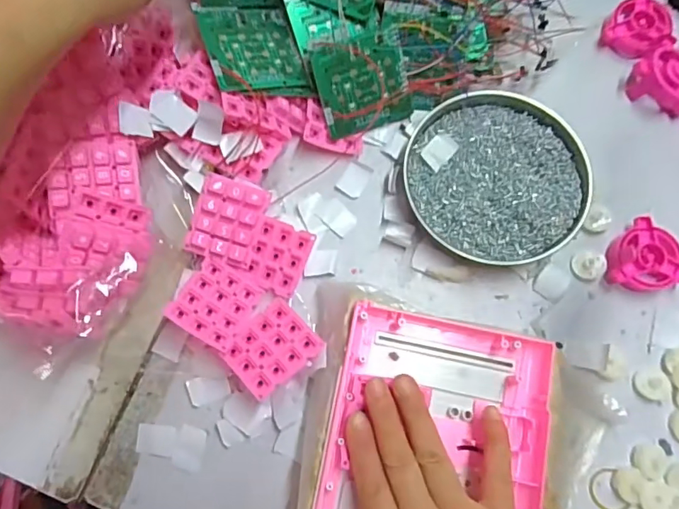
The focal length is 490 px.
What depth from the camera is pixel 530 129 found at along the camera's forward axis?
402mm

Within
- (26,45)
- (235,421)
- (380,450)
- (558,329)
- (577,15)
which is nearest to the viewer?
(26,45)

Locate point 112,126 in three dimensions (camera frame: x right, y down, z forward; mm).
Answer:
(-156, -86, 329)

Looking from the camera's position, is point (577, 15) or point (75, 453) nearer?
point (75, 453)

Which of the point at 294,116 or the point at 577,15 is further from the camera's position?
the point at 577,15

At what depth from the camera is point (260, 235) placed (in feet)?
1.184

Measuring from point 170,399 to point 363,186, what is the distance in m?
0.217

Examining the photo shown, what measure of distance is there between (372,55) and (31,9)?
0.798ft

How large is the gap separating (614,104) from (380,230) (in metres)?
0.226

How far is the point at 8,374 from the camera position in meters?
0.331

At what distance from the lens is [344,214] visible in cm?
38.9

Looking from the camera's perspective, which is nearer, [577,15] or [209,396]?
[209,396]

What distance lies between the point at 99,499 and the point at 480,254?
32.6 centimetres

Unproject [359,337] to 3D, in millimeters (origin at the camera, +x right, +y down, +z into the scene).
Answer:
(12, 56, 331)

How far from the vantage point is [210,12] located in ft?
1.187

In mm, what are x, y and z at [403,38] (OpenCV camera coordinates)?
(47, -165, 391)

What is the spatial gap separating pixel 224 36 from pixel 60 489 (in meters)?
0.339

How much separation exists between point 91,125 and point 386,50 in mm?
224

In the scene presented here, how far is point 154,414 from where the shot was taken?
0.341 m

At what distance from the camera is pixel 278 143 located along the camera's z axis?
37.9 centimetres

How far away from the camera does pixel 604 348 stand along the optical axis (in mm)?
364

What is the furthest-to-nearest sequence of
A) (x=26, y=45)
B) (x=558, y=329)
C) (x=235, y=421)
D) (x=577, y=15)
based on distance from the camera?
(x=577, y=15)
(x=558, y=329)
(x=235, y=421)
(x=26, y=45)

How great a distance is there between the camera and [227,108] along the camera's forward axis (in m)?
0.346
